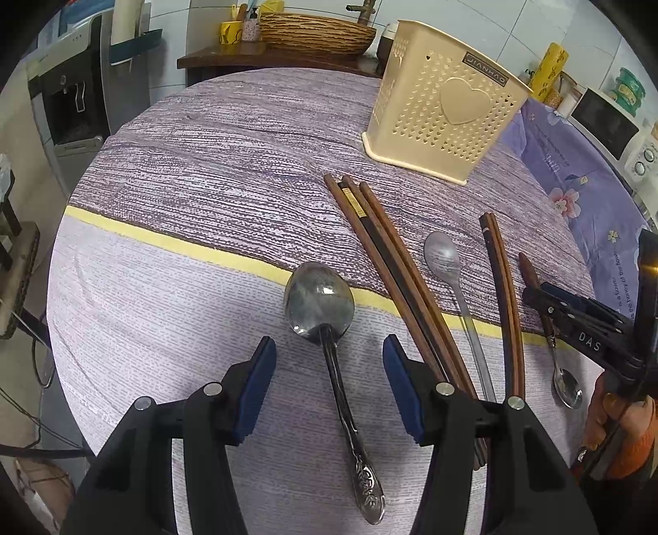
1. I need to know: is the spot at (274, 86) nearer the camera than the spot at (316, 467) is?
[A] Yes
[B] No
B
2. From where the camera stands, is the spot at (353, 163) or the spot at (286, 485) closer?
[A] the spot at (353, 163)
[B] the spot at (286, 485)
B
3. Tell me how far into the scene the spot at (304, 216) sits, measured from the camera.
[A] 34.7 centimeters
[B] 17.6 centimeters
B
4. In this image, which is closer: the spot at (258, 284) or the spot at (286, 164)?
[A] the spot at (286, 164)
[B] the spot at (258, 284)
B
